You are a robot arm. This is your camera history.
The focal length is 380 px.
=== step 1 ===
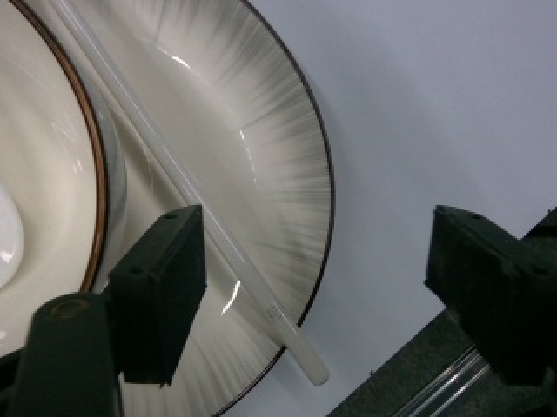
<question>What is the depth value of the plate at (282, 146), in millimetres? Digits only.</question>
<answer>146</answer>
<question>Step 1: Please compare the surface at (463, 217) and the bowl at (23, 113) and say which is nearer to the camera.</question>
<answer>surface at (463, 217)</answer>
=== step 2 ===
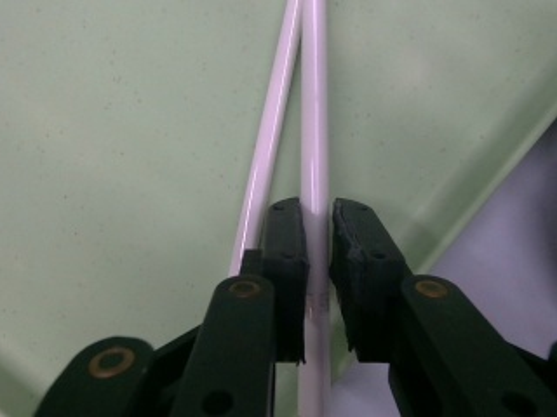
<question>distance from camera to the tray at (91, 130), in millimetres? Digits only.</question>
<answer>121</answer>
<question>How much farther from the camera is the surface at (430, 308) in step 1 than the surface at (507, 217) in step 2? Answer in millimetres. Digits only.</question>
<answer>71</answer>
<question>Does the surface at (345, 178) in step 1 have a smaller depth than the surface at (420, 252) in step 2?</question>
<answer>No</answer>
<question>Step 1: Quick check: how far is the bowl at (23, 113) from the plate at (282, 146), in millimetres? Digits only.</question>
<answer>89</answer>
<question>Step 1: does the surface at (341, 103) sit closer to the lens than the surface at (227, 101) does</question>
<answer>No</answer>
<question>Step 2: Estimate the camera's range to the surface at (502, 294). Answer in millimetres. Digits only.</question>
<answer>115</answer>
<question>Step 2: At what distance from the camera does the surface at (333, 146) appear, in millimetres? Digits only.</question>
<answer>115</answer>
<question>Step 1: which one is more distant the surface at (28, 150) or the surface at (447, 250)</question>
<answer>surface at (28, 150)</answer>
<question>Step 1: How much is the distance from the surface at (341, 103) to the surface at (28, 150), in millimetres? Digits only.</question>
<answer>124</answer>
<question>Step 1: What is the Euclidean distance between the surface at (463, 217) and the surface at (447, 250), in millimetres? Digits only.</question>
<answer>9</answer>
